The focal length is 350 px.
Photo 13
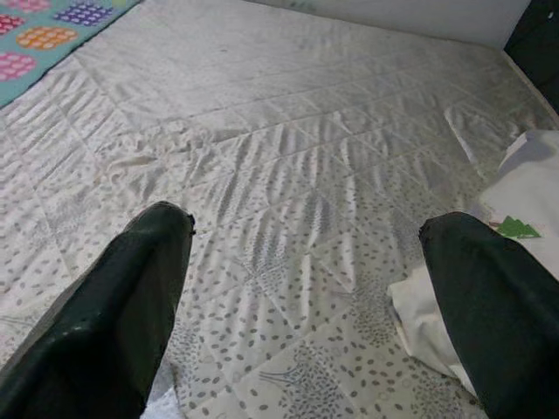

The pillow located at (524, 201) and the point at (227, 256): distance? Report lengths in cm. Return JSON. {"answer_cm": 38.7}
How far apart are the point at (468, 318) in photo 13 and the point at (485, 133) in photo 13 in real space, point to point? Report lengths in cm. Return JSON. {"answer_cm": 87.7}
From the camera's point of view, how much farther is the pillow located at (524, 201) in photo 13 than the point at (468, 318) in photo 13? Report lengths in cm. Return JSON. {"answer_cm": 36.4}
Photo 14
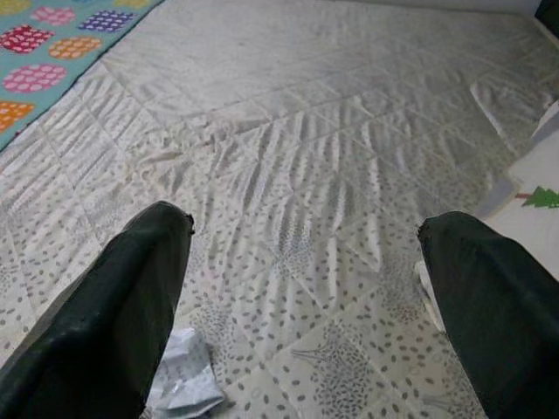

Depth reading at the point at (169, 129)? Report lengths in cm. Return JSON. {"answer_cm": 68.2}
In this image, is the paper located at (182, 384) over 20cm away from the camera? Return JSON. {"answer": true}
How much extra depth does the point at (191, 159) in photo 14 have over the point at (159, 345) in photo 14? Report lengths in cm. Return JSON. {"answer_cm": 54.4}
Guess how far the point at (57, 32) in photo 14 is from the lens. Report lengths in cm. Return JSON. {"answer_cm": 94.7}
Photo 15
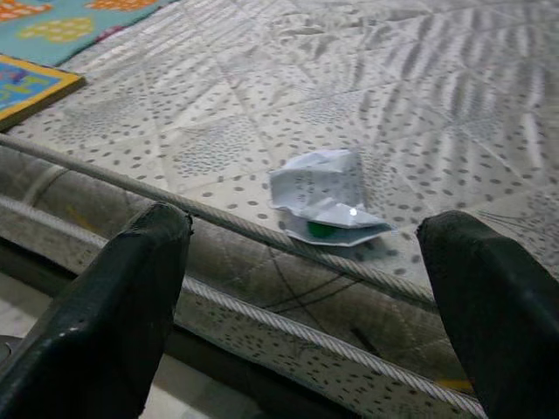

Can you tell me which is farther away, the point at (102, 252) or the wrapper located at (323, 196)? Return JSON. {"answer": "wrapper located at (323, 196)"}
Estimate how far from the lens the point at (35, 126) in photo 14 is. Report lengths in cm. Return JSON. {"answer_cm": 68.2}
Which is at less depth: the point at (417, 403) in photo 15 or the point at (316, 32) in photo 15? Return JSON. {"answer": "point at (417, 403) in photo 15"}
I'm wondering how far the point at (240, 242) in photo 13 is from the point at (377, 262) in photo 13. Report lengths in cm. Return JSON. {"answer_cm": 20.0}
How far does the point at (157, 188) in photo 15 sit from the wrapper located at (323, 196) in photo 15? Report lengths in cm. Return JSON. {"answer_cm": 14.5}
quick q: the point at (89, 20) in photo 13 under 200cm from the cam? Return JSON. {"answer": true}
